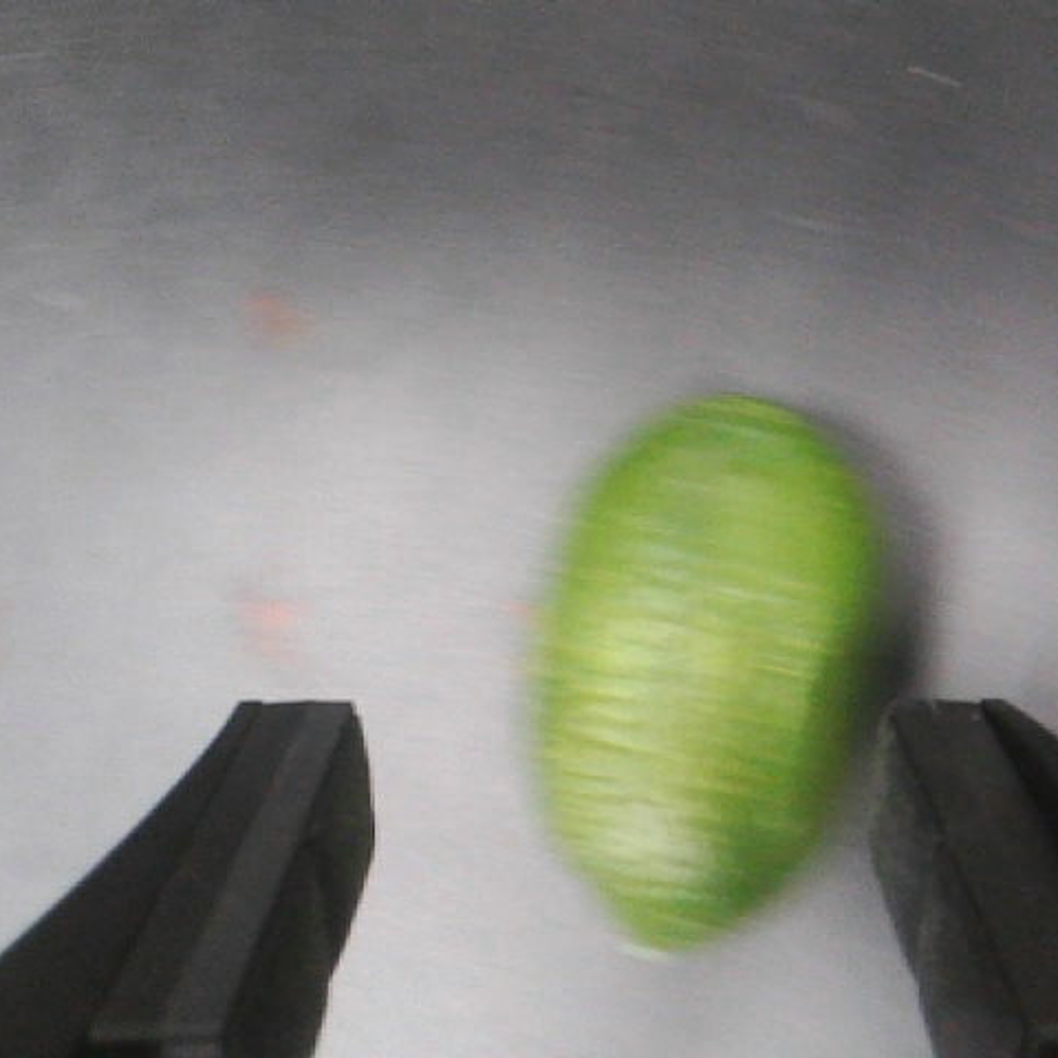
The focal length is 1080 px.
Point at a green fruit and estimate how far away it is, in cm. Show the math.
Pixel: (710, 616)
Opposite edges: (619, 918), (783, 408)
Size in the image = sqrt((783 - 619)^2 + (918 - 408)^2) = 536 px
Real size: about 7.7 cm
Distance = focal length * real size / size in the image = 1080 * 7.7 / 536 = 15.5 cm
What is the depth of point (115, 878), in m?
0.081
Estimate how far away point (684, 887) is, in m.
0.148
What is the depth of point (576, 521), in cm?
15.7
